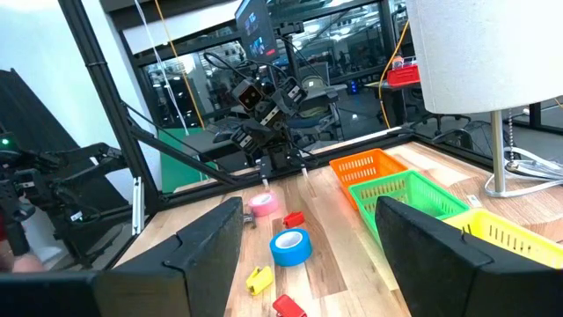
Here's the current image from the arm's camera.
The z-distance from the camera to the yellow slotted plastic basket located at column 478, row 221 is 12.5 inches.
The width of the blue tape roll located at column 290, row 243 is 2.2 inches.
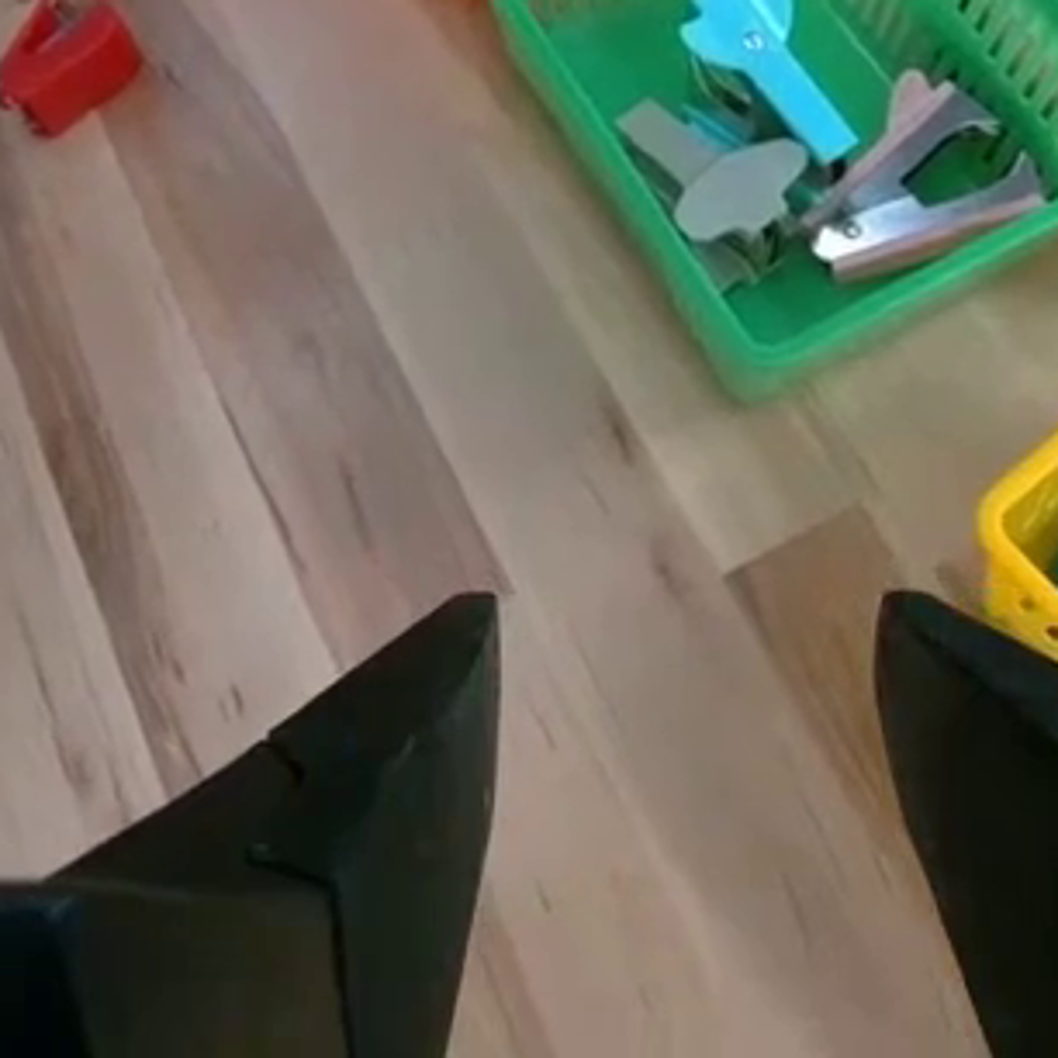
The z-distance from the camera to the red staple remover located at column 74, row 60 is 11.9 inches.
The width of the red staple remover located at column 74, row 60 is 1.5 inches.
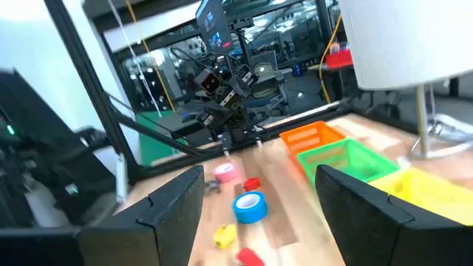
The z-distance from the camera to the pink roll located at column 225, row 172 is 22.9 inches.
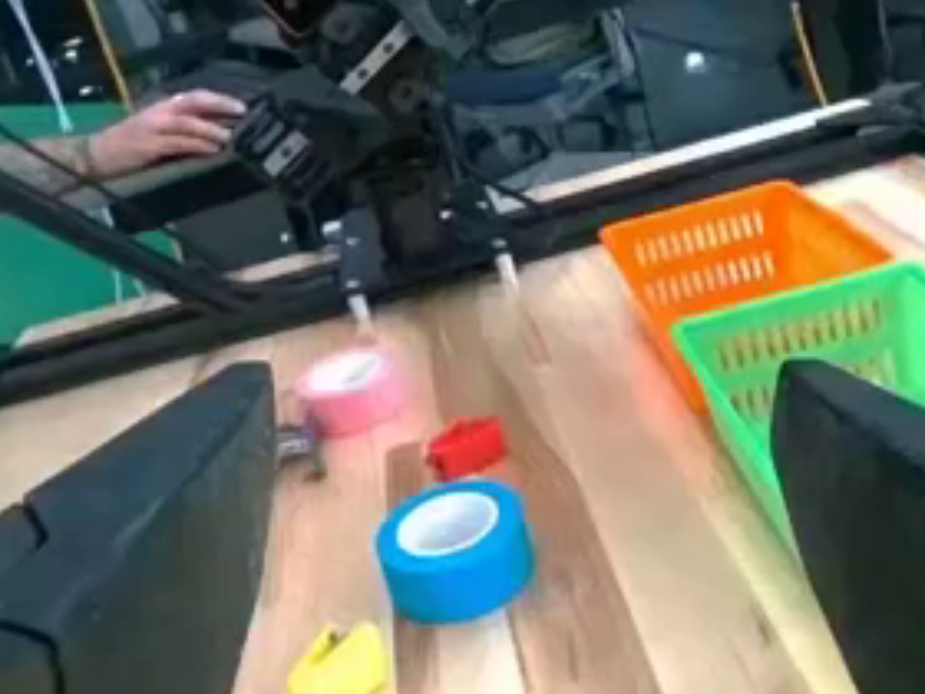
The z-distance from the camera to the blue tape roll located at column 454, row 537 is 17.5 inches.
